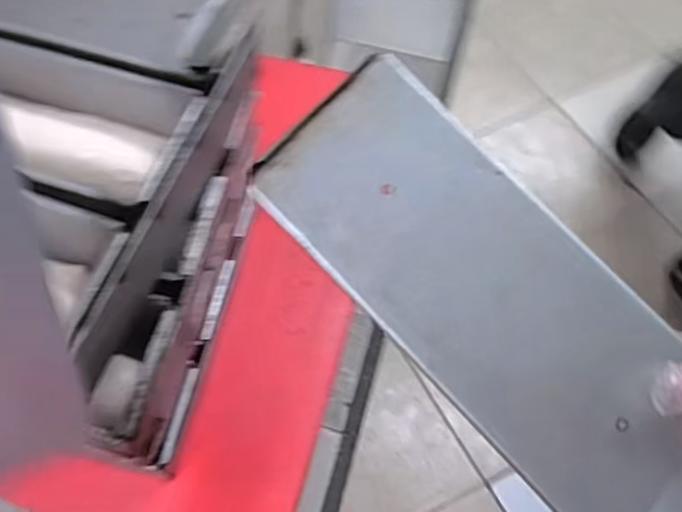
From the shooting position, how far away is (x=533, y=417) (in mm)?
391

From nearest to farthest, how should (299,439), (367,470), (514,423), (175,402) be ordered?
1. (514,423)
2. (175,402)
3. (299,439)
4. (367,470)

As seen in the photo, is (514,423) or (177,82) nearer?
(514,423)

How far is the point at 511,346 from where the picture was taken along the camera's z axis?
1.293ft

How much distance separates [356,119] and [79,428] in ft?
0.793

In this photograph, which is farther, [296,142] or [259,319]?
[259,319]

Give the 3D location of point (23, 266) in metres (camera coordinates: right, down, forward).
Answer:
(-0.149, 0.005, 0.284)

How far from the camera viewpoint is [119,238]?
42.7 cm

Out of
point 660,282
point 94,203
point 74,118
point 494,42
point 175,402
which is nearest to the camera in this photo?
point 94,203

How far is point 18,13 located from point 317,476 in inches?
45.73

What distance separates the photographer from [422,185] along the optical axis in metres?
0.397

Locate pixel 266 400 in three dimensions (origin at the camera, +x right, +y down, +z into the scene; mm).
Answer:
(-96, 184, 810)

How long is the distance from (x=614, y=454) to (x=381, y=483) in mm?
1120

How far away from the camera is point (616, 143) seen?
6.511ft

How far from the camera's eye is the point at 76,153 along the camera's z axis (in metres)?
0.533

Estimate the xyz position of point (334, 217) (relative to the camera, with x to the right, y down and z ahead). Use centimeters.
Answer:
(-0.5, -2.3, 39.4)

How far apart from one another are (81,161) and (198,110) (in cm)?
12.5

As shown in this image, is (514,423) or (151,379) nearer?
(514,423)

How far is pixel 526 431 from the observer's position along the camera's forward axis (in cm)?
38.9

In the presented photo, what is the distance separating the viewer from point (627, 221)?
70.72 inches

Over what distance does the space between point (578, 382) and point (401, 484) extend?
1.122 metres

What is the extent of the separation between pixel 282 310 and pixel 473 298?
47.3 cm

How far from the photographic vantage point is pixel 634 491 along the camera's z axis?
0.387m
